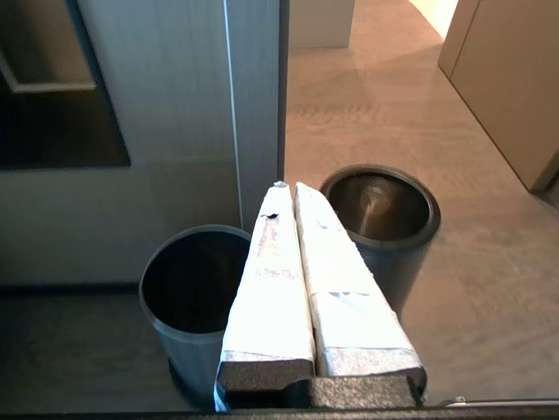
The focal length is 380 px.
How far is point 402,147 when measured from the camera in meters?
1.284

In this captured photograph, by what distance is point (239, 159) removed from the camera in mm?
585

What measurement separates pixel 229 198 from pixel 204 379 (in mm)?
304

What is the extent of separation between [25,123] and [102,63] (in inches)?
11.06

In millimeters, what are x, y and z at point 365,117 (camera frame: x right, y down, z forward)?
(318, -340, 1407)

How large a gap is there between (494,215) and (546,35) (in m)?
0.507

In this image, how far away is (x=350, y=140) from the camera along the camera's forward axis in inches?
51.62

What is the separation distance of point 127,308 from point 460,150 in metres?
1.125

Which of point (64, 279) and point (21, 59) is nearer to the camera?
point (21, 59)

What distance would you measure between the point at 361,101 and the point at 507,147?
526 millimetres

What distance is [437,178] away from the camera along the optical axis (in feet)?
3.883

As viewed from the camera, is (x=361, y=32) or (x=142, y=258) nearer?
(x=142, y=258)

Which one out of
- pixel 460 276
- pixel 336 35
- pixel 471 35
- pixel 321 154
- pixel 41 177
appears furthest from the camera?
pixel 336 35

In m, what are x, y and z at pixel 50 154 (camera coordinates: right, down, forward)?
(-0.368, -0.088, 0.583)

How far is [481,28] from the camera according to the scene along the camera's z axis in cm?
136.1

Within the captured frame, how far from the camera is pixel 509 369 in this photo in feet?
2.554

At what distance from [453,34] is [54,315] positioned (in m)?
1.700

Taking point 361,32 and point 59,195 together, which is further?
point 361,32

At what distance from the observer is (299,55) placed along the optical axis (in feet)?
5.740

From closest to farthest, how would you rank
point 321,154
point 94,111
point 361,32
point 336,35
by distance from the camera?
point 94,111 → point 321,154 → point 336,35 → point 361,32

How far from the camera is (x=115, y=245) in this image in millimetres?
730

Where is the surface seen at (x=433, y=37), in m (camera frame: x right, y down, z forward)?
(0.763, -0.856, 1.908)

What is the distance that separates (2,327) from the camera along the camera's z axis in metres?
0.798
